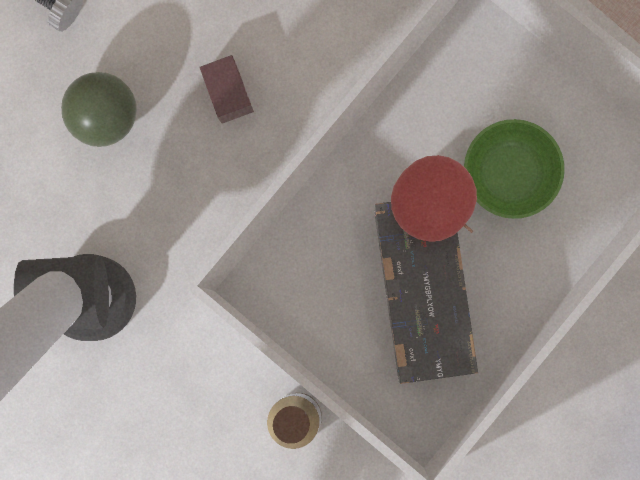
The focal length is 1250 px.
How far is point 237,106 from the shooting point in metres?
1.109

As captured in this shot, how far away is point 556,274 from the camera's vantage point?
1.119 meters

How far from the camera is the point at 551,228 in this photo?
1.122 meters

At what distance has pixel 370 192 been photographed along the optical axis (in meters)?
1.131

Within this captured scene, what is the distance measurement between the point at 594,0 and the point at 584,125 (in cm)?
72.6

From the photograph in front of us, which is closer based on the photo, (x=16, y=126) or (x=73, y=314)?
(x=73, y=314)

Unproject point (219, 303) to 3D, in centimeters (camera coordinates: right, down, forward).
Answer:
(-8.3, 5.2, 102.5)

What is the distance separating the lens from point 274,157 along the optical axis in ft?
3.738

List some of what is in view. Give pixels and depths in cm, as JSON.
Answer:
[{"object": "bottle", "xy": [294, 420], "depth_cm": 102.0}, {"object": "box", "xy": [425, 303], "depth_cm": 106.1}]

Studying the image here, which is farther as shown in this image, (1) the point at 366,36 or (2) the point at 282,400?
(1) the point at 366,36

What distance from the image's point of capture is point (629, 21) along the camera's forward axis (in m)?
1.791

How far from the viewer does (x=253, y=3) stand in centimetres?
115.1

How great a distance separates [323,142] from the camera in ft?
3.436

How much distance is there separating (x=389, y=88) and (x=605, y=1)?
30.37 inches

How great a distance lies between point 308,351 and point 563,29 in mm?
360

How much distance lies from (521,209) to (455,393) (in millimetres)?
175

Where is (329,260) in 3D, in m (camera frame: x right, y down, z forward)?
(0.009, 0.019, 1.127)
